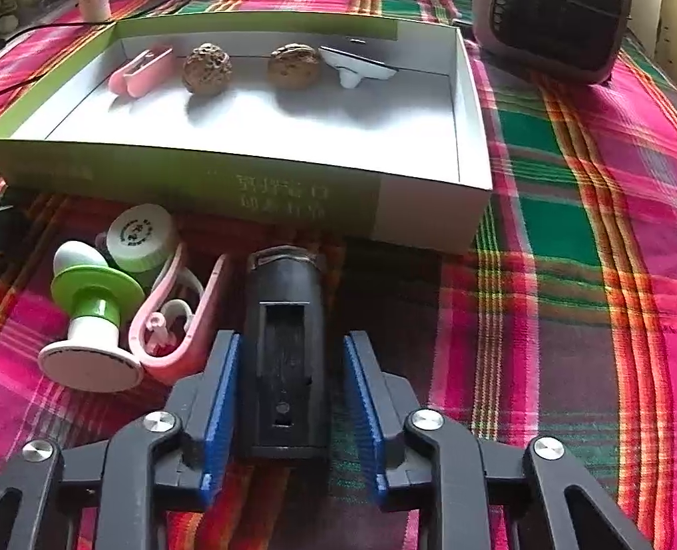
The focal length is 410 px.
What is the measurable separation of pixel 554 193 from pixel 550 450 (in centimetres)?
14.3

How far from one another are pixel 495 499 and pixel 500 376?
0.200 feet

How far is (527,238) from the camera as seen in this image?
162 mm

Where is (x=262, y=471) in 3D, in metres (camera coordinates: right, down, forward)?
(-0.021, 0.058, 0.110)

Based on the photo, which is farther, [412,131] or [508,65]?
[508,65]

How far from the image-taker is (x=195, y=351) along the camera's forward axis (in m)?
0.116

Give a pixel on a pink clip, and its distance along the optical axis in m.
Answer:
(140, 68), 0.207 m

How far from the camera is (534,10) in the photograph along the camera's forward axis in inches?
8.34

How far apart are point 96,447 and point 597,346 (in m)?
0.163

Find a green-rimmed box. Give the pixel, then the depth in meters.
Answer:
[423,206], 0.136 meters

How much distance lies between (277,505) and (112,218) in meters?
0.136

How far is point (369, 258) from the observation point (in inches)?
6.01

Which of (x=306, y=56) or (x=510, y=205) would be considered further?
(x=306, y=56)

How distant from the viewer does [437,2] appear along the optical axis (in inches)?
13.16

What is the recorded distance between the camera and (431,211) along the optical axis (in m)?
0.138

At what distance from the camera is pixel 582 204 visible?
17.5 centimetres

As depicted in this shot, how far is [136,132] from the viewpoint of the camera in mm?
196

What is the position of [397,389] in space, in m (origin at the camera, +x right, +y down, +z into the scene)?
(0.014, 0.027, 0.095)

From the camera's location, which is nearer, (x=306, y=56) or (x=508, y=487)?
(x=508, y=487)
